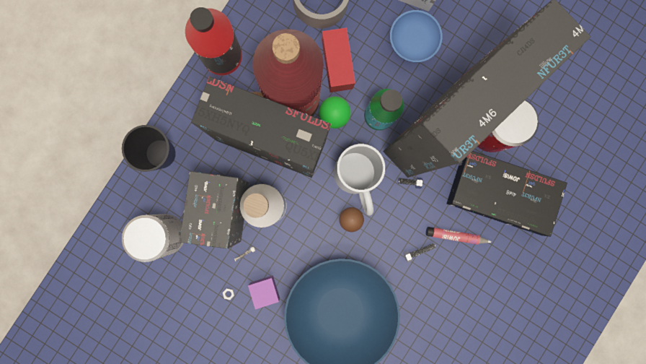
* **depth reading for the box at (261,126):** 733 millimetres
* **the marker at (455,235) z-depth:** 931 millimetres
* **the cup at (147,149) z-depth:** 933 millimetres
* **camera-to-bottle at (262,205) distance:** 709 millimetres
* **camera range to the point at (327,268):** 906 millimetres
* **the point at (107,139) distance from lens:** 1813 millimetres
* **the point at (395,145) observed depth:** 829 millimetres
